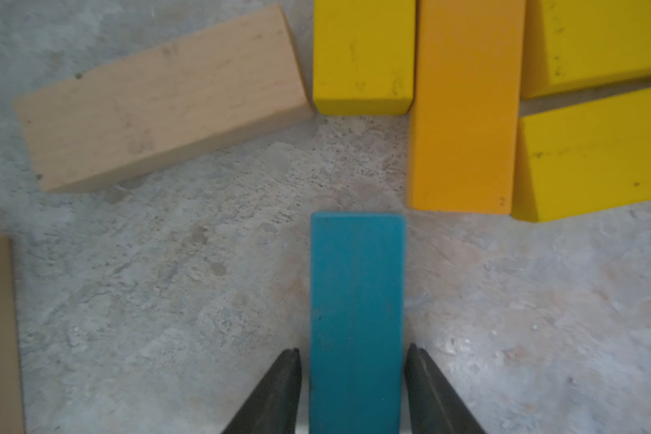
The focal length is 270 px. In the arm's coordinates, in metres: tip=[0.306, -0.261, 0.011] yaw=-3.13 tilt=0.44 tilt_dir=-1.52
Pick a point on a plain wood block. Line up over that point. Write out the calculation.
Plain wood block: at (160, 101)
Where the gripper would land: (354, 358)
Offset right in the image ≈ -0.055 m
Offset up in the image ≈ 0.081 m
Image right, in the arm's axes = (cos(yaw), sin(yaw)) = (cos(-3.13), sin(-3.13)) = (-1.000, -0.012)
Image up, in the arm's axes = (-sin(yaw), cos(yaw)) = (0.012, -1.000)
Move = offset right * image right + offset up * image up = -0.055 * (-1.000, -0.012) + 0.081 * (0.012, -1.000) = (0.056, -0.080) m
Goal = tip + move = (0.306, -0.261) + (0.056, -0.080) = (0.362, -0.341) m
Distance to move = sqrt(0.056^2 + (-0.080)^2) = 0.098 m
Lined up already (within 0.02 m)? 0.098 >= 0.02, so no
